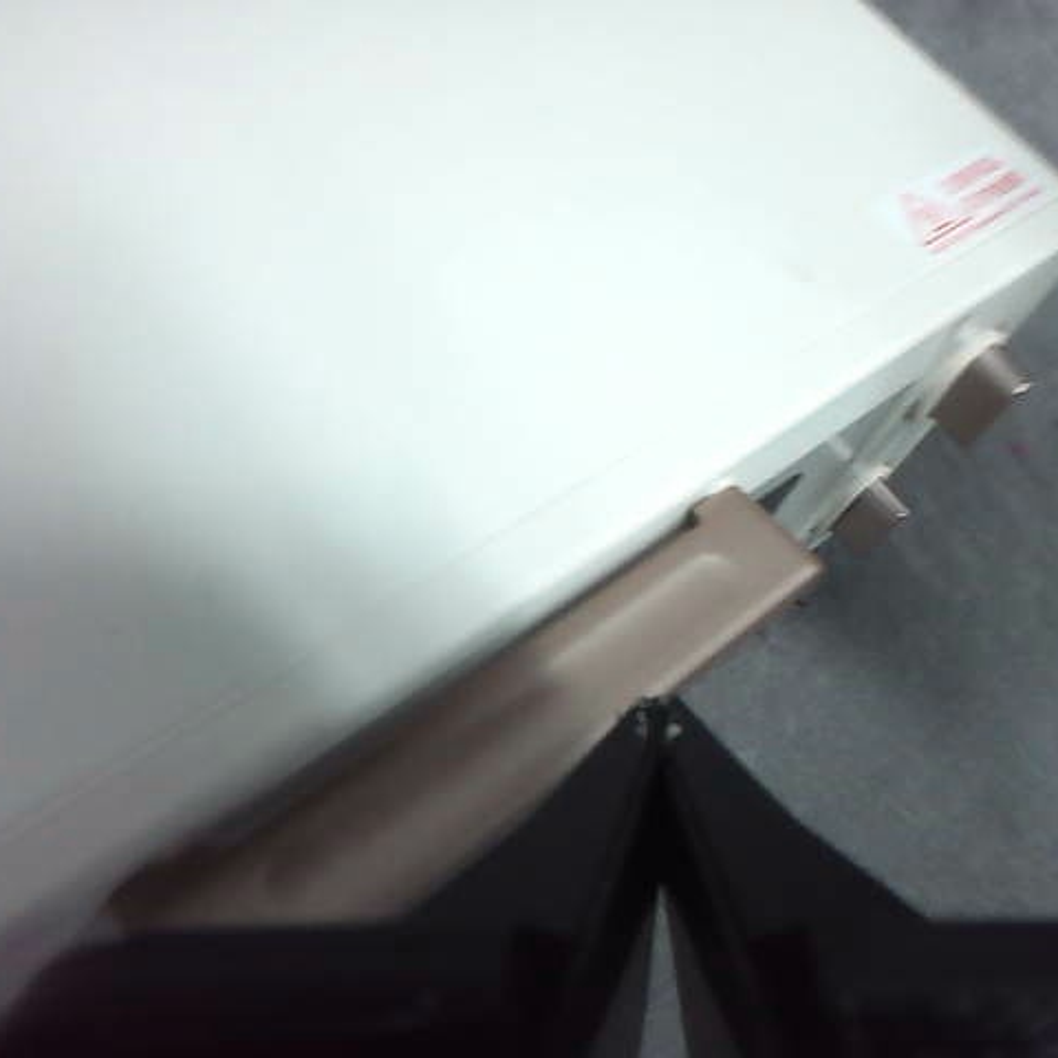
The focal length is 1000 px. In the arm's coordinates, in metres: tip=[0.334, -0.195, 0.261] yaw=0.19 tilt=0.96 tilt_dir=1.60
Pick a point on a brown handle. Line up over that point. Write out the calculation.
Brown handle: pixel (477, 754)
Where the gripper would land: (609, 859)
Offset right in the picture ≈ -0.021 m
Offset up in the picture ≈ 0.017 m
Picture right, in the arm's axes = (cos(yaw), sin(yaw)) = (cos(0.19), sin(0.19)) = (0.982, 0.189)
Picture up, in the arm's axes = (-sin(yaw), cos(yaw)) = (-0.189, 0.982)
Move = offset right × picture right + offset up × picture up = -0.021 × (0.982, 0.189) + 0.017 × (-0.189, 0.982) = (-0.024, 0.013) m
Goal = tip + move = (0.334, -0.195) + (-0.024, 0.013) = (0.310, -0.182) m
Distance to move = √((-0.024)² + 0.013²) = 0.027 m
Lined up before the move (within 0.02 m)? 0.027 ≥ 0.02, so no
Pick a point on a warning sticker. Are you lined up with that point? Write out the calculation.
Warning sticker: pixel (966, 197)
Where the gripper would land: (609, 859)
Offset right in the picture ≈ 0.089 m
Offset up in the picture ≈ 0.170 m
Picture right, in the arm's axes = (cos(yaw), sin(yaw)) = (cos(0.19), sin(0.19)) = (0.982, 0.189)
Picture up, in the arm's axes = (-sin(yaw), cos(yaw)) = (-0.189, 0.982)
Move = offset right × picture right + offset up × picture up = 0.089 × (0.982, 0.189) + 0.170 × (-0.189, 0.982) = (0.055, 0.184) m
Goal = tip + move = (0.334, -0.195) + (0.055, 0.184) = (0.389, -0.011) m
Distance to move = √(0.055² + 0.184²) = 0.192 m
Lined up (within 0.02 m)? 0.192 ≥ 0.02, so no
